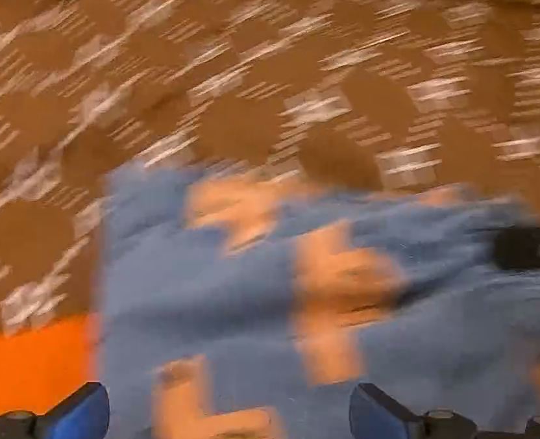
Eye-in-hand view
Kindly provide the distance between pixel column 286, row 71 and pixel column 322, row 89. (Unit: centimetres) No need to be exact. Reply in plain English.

A straight line from pixel column 286, row 71 to pixel column 322, row 89 would be 4 cm long.

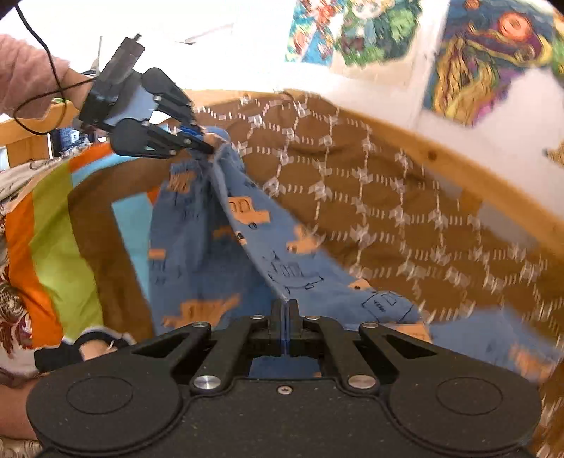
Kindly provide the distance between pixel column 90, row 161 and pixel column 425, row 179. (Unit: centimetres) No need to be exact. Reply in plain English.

A straight line from pixel column 90, row 161 to pixel column 425, row 179 would be 59 cm long.

